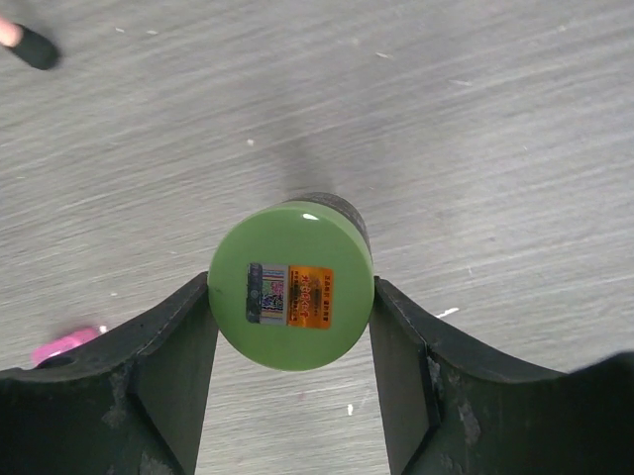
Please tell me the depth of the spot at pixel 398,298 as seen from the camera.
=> 5 in
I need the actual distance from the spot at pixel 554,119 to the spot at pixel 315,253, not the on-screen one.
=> 8 in
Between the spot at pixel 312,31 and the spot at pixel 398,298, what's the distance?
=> 8 in
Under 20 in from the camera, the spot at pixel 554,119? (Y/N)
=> Y
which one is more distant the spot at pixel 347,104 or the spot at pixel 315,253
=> the spot at pixel 347,104
